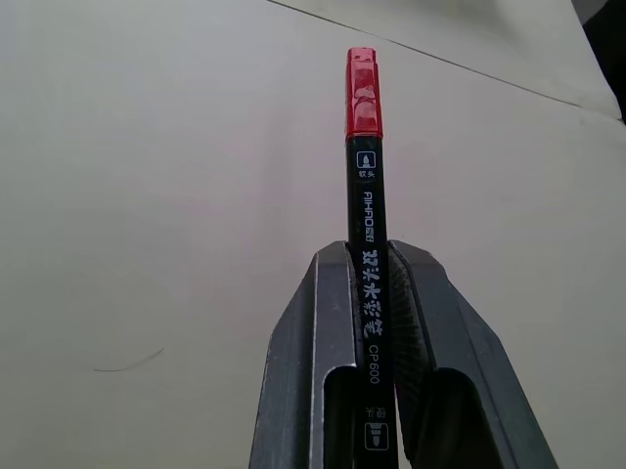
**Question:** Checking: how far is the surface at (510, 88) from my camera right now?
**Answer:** Depth: 29.3 cm.

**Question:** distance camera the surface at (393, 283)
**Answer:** 8.4 cm or so.

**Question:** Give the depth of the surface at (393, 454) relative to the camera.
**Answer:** I'd estimate 7.3 cm.

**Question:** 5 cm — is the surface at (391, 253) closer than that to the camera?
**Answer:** Nope

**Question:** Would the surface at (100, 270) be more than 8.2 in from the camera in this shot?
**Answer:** Nope

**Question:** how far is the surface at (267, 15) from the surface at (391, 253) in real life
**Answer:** Around 20.9 cm.

